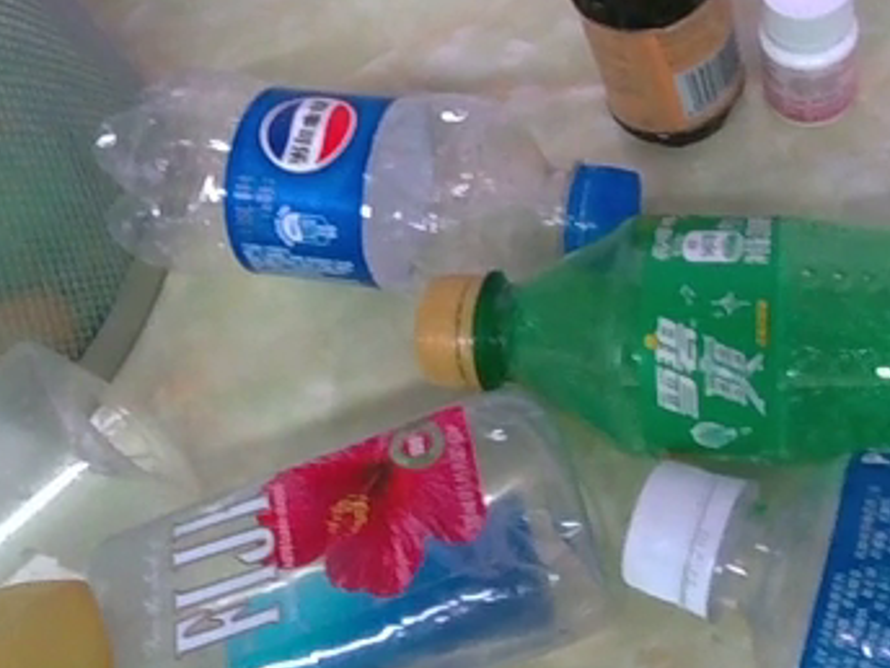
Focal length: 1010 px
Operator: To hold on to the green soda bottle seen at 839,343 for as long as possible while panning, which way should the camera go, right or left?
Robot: right
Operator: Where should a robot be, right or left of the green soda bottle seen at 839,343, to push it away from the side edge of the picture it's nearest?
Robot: right
